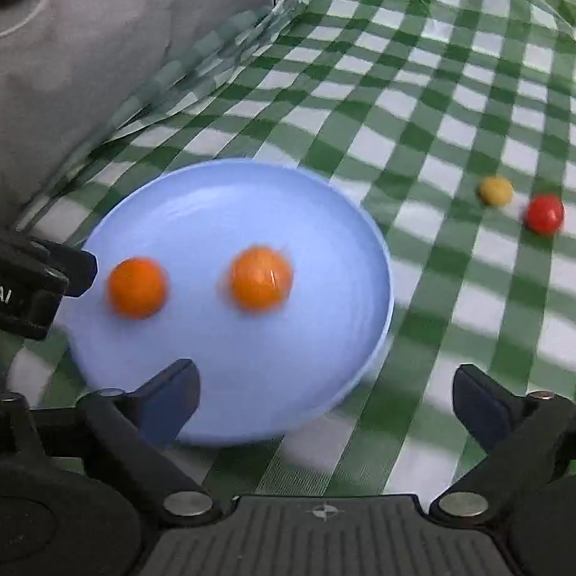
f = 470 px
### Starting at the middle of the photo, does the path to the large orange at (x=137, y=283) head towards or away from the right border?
away from

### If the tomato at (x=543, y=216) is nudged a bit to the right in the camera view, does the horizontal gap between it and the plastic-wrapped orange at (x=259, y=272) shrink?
no

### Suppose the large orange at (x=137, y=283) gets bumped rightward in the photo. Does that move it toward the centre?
yes

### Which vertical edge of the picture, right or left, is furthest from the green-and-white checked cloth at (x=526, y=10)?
left

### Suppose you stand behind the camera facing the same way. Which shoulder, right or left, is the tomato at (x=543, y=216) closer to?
right

